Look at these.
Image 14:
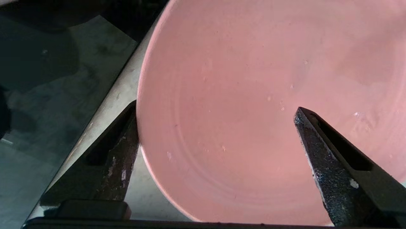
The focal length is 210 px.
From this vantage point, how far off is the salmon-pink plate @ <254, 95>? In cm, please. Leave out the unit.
15.2
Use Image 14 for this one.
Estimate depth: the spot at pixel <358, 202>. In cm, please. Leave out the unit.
6.5
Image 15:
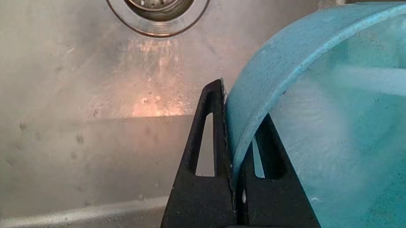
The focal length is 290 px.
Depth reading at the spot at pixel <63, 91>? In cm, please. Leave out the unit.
28.8
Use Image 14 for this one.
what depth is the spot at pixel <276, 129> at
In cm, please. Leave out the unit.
16.2
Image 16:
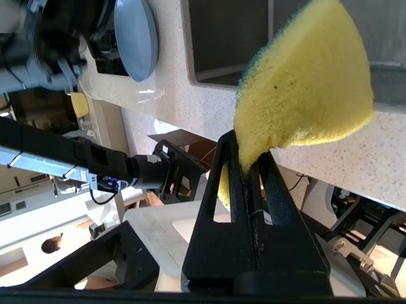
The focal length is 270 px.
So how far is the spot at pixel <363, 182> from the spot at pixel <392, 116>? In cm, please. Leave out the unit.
7.9
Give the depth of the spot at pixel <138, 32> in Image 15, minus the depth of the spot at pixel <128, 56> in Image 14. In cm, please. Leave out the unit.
16.0
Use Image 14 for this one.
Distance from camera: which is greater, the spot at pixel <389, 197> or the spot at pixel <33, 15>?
spot at pixel <33, 15>
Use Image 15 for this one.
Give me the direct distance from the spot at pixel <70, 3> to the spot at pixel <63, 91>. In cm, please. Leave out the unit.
8.7
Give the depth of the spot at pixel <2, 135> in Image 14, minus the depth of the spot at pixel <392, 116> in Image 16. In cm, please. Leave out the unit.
-12.1
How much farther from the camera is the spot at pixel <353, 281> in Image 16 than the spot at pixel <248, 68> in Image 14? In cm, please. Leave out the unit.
21.3
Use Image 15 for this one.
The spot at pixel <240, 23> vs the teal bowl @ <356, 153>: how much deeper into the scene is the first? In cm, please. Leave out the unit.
14.5
